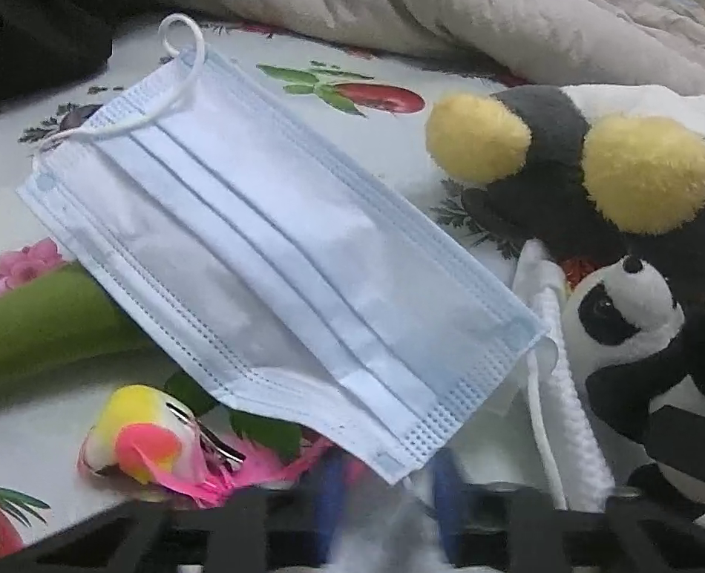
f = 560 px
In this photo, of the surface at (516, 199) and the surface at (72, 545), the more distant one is the surface at (516, 199).
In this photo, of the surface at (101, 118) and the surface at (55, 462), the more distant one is the surface at (101, 118).
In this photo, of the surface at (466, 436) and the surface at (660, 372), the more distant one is the surface at (466, 436).
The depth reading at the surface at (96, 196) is 18.0 cm.
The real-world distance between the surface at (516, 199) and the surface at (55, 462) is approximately 25.2 cm.
